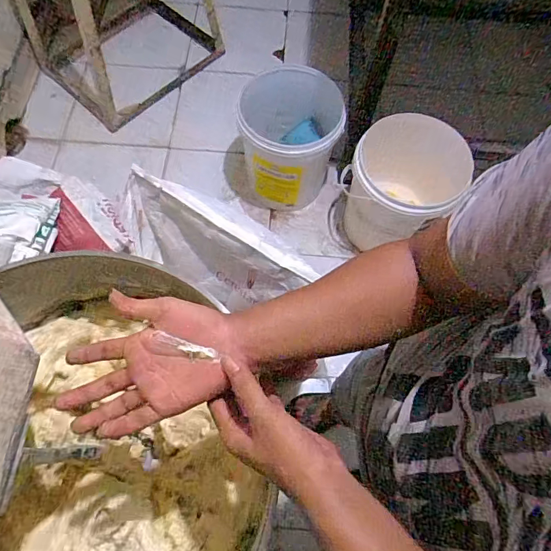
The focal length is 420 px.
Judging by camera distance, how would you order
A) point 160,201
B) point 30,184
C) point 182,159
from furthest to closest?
point 182,159
point 30,184
point 160,201

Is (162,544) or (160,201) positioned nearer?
(162,544)

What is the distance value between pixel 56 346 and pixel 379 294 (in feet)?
1.587

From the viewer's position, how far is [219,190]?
1624 millimetres

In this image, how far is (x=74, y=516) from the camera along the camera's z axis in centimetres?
53.4

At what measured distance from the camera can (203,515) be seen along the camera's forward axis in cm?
54.9

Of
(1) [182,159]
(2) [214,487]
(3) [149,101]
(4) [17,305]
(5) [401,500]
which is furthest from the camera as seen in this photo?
(3) [149,101]

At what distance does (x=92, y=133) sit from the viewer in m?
1.949

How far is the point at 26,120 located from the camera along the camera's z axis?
1808 mm

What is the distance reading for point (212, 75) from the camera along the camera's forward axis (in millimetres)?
1972

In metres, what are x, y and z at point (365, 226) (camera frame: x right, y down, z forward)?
(0.300, -0.164, 1.388)

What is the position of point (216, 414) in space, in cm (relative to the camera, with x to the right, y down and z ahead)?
(-5.1, 12.2, 36.5)

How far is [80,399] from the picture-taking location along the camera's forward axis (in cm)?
36.7

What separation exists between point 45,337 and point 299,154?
84.8cm

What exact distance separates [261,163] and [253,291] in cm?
67.6

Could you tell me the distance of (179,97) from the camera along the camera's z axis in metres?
1.972

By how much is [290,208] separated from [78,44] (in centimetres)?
129.6

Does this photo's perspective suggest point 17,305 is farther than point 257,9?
No

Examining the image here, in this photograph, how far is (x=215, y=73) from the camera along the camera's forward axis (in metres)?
1.977

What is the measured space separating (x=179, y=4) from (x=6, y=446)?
101.13 inches

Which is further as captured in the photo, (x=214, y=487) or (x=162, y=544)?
(x=214, y=487)

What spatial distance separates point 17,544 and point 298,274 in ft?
1.655

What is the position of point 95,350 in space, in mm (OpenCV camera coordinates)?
(-163, 68, 377)
